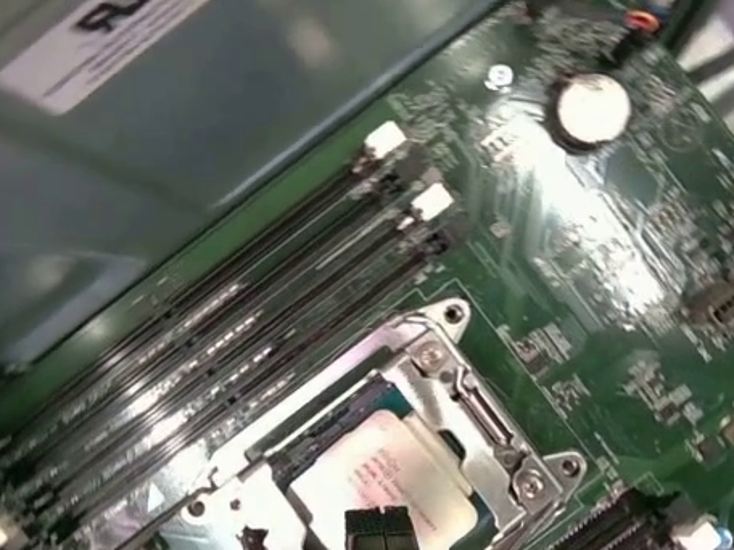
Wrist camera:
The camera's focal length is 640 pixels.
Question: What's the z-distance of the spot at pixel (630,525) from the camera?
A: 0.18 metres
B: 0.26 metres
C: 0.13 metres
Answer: A: 0.18 metres

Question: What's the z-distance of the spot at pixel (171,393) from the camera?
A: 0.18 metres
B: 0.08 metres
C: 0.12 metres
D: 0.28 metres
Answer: A: 0.18 metres

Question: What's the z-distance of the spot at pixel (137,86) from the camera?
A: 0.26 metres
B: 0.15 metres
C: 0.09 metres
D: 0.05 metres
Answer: C: 0.09 metres

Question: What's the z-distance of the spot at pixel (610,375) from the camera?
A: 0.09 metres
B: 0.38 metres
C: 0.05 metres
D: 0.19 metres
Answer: D: 0.19 metres

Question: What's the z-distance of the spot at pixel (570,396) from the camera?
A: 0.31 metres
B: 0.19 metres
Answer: B: 0.19 metres

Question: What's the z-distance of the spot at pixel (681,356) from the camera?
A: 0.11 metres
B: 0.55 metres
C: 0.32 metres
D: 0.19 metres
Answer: D: 0.19 metres

